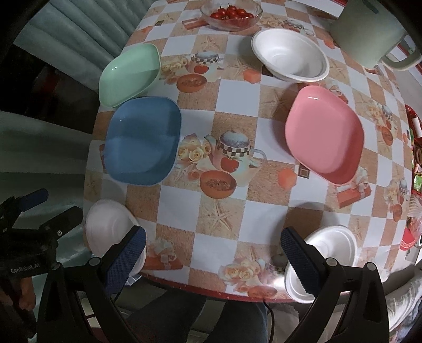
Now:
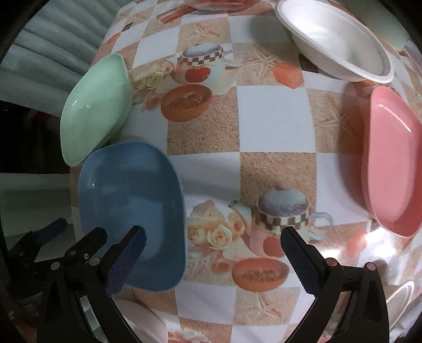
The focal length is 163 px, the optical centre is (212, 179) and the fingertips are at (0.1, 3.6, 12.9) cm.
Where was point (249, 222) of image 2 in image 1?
[214, 147]
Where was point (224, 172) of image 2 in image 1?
[204, 120]
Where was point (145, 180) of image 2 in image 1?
[159, 120]
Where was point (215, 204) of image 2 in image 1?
[197, 135]
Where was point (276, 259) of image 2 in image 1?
[228, 173]
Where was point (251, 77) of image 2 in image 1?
[230, 75]
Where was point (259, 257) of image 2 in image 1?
[218, 170]
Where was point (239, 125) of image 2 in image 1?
[217, 98]
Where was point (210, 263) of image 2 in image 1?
[187, 172]
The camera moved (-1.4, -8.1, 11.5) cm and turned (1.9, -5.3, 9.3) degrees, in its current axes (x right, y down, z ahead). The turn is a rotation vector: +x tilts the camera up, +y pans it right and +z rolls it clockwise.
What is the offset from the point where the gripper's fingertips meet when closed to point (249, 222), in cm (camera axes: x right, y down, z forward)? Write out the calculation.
In image 1: (214, 147)
Lens distortion: small
Without the rotation = (214, 147) rotated by (-1.9, 5.3, -9.3) degrees = (224, 151)
Parallax in y = 151 − 222 = -71 px
Pixels from centre = 151 − 179 = -28 px
Depth = (focal length × move down − pixels from centre × move ahead) ÷ parallax = (163 × (-8.1) − (-28) × 11.5) ÷ (-71) = (-1320.3 − (-322)) ÷ (-71) = -998.3 ÷ (-71) = 14.1 cm
Right of the camera = (x − centre x) × depth ÷ focal length = (249 − 212) × 14.1 ÷ 163 = 3.2 cm
Down from the camera = (y − centre y) × depth ÷ focal length = (222 − 179) × 14.1 ÷ 163 = 3.7 cm
From the fingertips = (right, down, depth) − fingertips = (3.2, 3.7, 14.1) − (0.1, 3.6, 12.9) = (3.1, 0.1, 1.2) cm
Is that point where the fingertips would close? maybe
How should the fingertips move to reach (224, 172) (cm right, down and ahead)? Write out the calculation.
In image 1: (204, 120)
Lens distortion: too large to triangulate
Depth ≈ 14.2 cm
Right of the camera = (x − centre x) × depth ÷ focal length = (224 − 212) × 14.2 ÷ 163 = 1.0 cm
Down from the camera = (y − centre y) × depth ÷ focal length = (172 − 179) × 14.2 ÷ 163 = -0.6 cm
From the fingertips = (right, down, depth) − fingertips = (1.0, -0.6, 14.2) − (0.1, 3.6, 12.9) = (0.9, -4.2, 1.3) cm
Is that point where the fingertips would close? no
